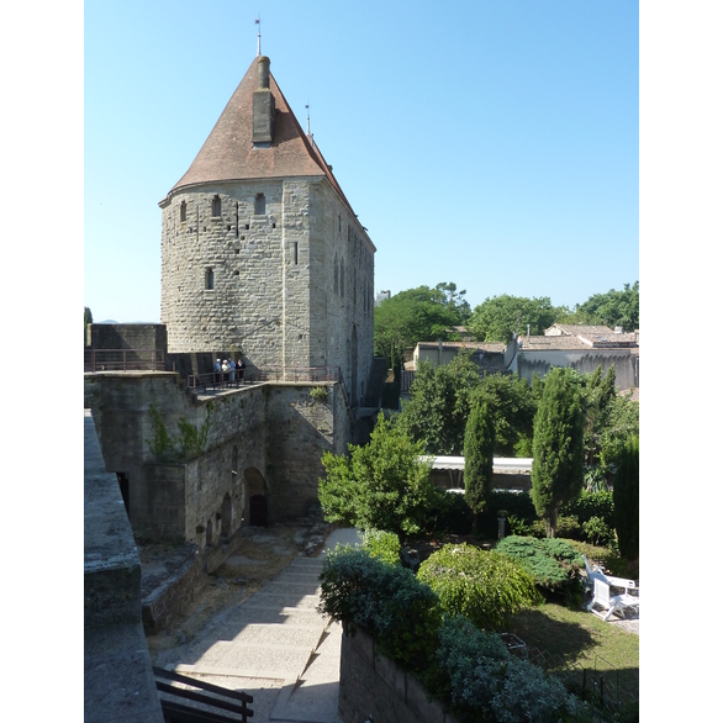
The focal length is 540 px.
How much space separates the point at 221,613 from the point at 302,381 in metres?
9.29

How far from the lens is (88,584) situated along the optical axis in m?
2.73

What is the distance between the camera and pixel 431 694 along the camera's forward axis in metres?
5.66

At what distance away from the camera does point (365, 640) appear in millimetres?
7071

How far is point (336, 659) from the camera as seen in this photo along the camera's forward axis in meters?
9.27

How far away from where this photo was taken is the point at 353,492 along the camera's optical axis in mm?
14008

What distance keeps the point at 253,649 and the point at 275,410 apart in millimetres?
9397

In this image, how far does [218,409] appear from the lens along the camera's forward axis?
46.2ft

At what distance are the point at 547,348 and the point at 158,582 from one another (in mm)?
25784

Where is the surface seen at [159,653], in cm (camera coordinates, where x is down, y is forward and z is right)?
(487, 895, -336)

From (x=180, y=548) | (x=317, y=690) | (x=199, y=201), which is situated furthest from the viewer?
(x=199, y=201)

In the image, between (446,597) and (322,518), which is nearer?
(446,597)

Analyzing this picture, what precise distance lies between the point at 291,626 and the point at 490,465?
8.46m

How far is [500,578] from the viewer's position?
9681 mm

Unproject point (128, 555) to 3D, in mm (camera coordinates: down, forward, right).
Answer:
(1053, 2907, -1260)

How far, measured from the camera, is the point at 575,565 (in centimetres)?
1253

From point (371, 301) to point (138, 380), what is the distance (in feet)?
81.2

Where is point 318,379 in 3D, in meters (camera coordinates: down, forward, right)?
(0.66, 19.69, -1.56)

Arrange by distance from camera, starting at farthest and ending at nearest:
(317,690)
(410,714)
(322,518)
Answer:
(322,518), (317,690), (410,714)

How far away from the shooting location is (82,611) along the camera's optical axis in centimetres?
222

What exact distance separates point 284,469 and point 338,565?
10.6 m

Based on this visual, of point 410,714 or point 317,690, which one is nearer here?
point 410,714

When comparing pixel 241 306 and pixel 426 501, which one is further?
pixel 241 306
